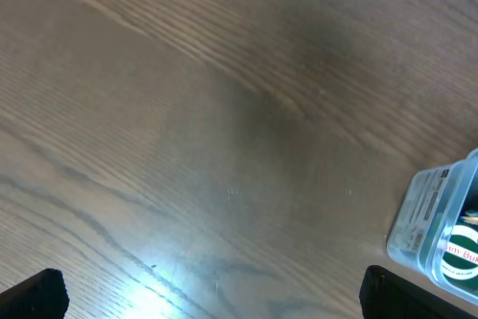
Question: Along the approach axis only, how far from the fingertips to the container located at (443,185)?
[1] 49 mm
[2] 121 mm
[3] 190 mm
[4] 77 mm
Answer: 3

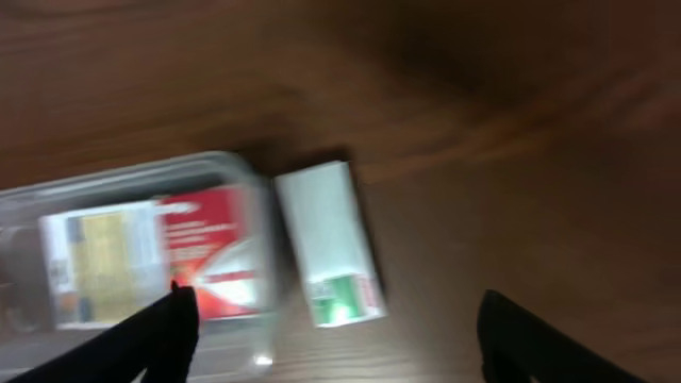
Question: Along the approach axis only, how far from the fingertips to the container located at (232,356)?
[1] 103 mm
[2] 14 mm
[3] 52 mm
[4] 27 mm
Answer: 1

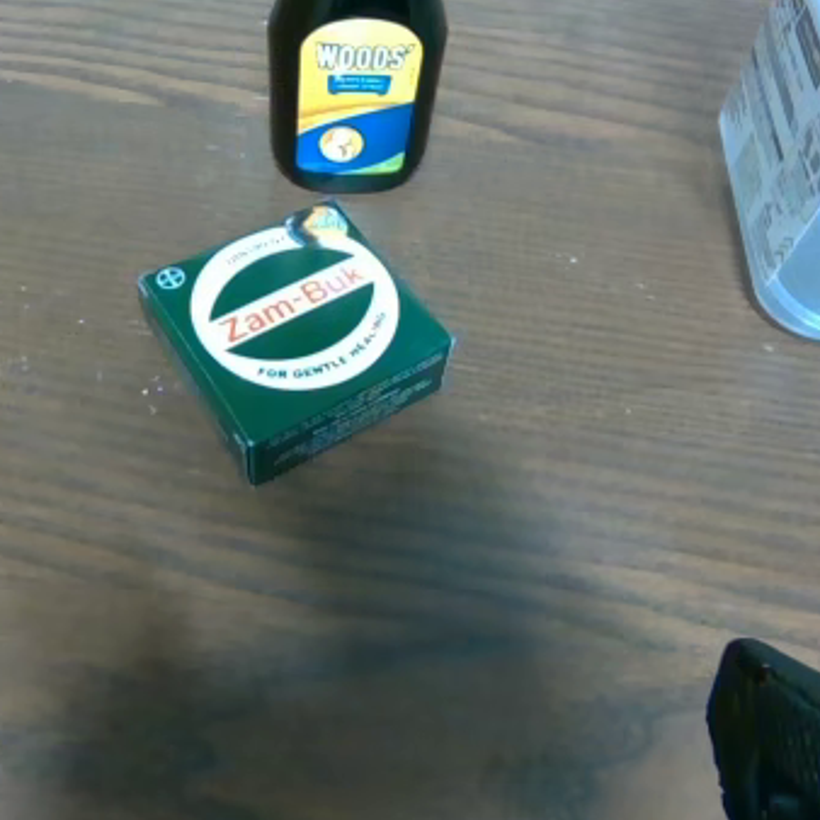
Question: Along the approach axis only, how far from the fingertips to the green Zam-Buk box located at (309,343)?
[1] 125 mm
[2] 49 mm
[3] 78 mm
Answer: 1

